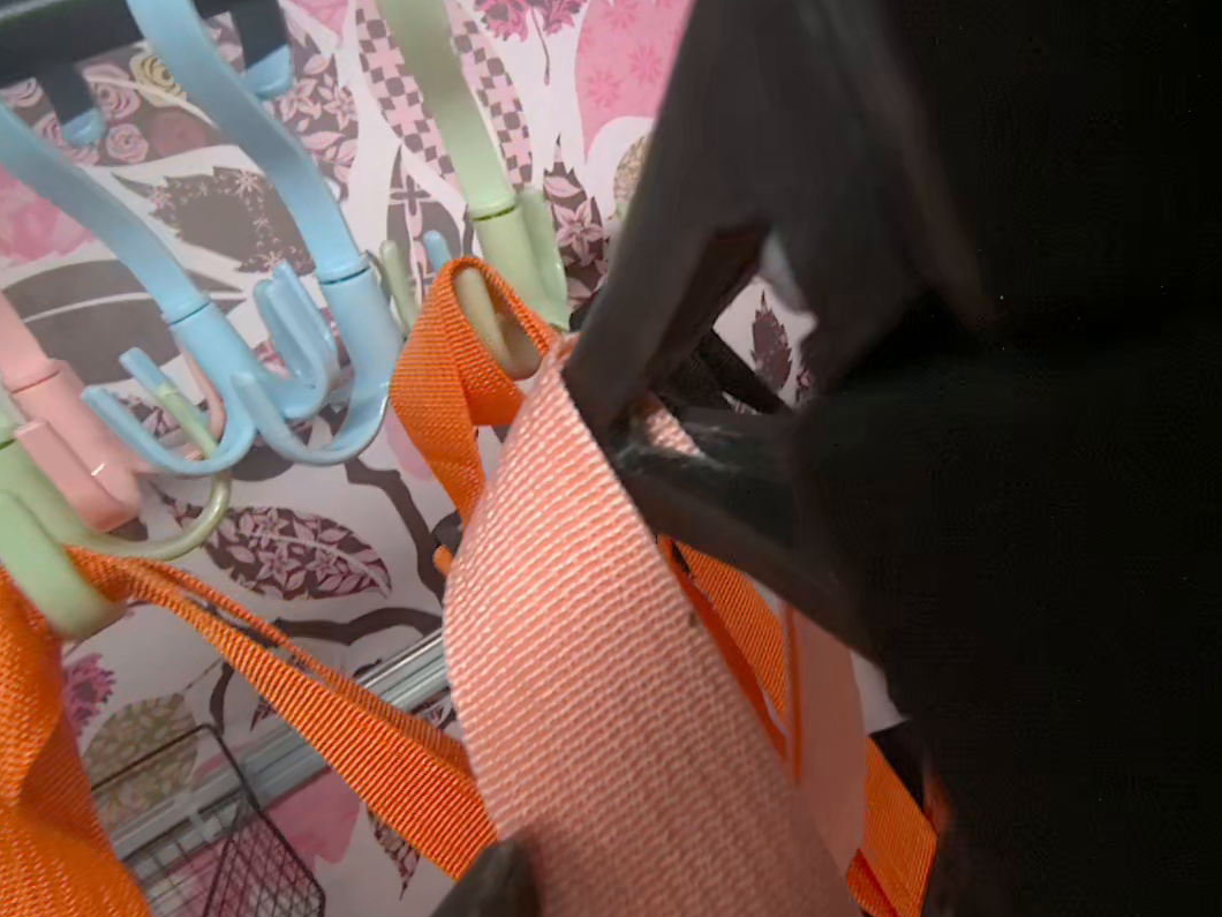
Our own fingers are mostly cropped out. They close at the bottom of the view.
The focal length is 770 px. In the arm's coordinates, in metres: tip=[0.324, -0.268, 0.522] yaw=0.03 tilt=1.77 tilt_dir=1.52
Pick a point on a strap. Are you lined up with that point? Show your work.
Strap: pixel (684, 733)
Going straight down, the gripper lands at: (726, 880)
Offset right in the image: about 0.003 m
Offset up in the image: about -0.001 m
Image right, in the arm's axes = (cos(yaw), sin(yaw)) = (cos(0.03), sin(0.03)) = (1.000, 0.030)
Image up, in the arm's axes = (-sin(yaw), cos(yaw)) = (-0.030, 1.000)
Move = offset right * image right + offset up * image up = 0.003 * (1.000, 0.030) + (-0.001) * (-0.030, 1.000) = (0.003, -0.001) m
Target = tip + move = (0.324, -0.268) + (0.003, -0.001) = (0.327, -0.269) m
Length of the move = sqrt(0.003^2 + (-0.001)^2) = 0.003 m
Lined up (within 0.02 m)? 0.003 < 0.02, so yes
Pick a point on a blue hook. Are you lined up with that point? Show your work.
Blue hook: pixel (229, 92)
Going straight down, the gripper lands at: (726, 880)
Offset right in the image: about -0.068 m
Offset up in the image: about 0.116 m
Image right, in the arm's axes = (cos(yaw), sin(yaw)) = (cos(0.03), sin(0.03)) = (1.000, 0.030)
Image up, in the arm's axes = (-sin(yaw), cos(yaw)) = (-0.030, 1.000)
Move = offset right * image right + offset up * image up = -0.068 * (1.000, 0.030) + 0.116 * (-0.030, 1.000) = (-0.071, 0.114) m
Target = tip + move = (0.324, -0.268) + (-0.071, 0.114) = (0.253, -0.154) m
Length of the move = sqrt((-0.071)^2 + 0.114^2) = 0.134 m
Lined up (within 0.02 m)? 0.134 >= 0.02, so no
